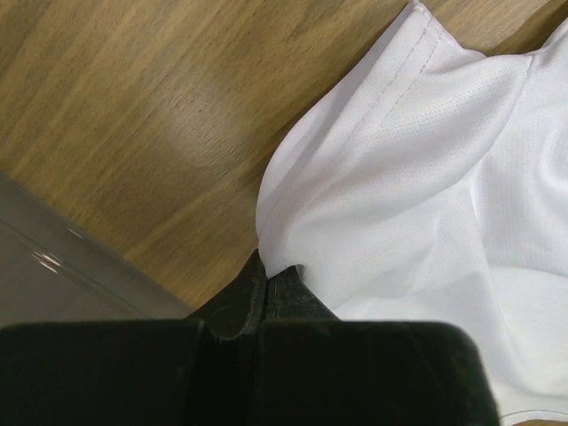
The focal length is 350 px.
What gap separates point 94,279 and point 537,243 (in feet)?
0.776

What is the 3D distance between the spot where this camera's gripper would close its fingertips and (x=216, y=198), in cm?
4.3

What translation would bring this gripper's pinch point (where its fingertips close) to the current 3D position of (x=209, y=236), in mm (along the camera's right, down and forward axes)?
(-34, -7, 30)

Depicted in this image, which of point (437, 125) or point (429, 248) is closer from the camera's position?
point (437, 125)

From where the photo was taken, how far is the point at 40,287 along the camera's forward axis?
0.194 m

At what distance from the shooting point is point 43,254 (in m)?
0.182

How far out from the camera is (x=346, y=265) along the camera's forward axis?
0.163 m

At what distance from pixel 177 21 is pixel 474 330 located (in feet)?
0.727

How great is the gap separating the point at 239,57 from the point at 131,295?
0.142m

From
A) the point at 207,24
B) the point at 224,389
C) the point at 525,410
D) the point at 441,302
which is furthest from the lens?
the point at 525,410

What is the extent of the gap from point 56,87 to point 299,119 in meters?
0.102

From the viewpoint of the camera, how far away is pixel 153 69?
0.139 m

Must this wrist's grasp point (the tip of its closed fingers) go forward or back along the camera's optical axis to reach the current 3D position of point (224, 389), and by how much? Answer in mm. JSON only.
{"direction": "back", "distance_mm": 96}

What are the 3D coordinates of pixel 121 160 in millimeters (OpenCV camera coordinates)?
(-76, -26, 158)

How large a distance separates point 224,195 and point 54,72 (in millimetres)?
85

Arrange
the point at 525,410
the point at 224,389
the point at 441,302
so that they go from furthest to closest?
the point at 525,410 → the point at 441,302 → the point at 224,389

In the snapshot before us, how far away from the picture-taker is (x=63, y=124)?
0.149m

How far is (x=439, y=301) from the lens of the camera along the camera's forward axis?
196mm

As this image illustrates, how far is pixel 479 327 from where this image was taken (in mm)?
204

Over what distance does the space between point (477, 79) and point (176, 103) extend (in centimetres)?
12.3

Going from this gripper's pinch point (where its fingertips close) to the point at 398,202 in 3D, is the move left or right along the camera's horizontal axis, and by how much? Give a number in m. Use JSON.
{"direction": "right", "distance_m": 0.055}

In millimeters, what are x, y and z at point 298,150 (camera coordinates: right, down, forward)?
(5, -30, 152)

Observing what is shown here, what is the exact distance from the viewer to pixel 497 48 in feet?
0.455

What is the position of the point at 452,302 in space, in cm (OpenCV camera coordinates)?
(9.4, 4.8, 19.6)

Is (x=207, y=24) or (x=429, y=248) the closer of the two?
(x=207, y=24)

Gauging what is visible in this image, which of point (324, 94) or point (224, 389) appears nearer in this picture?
point (224, 389)

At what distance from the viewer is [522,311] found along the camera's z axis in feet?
0.677
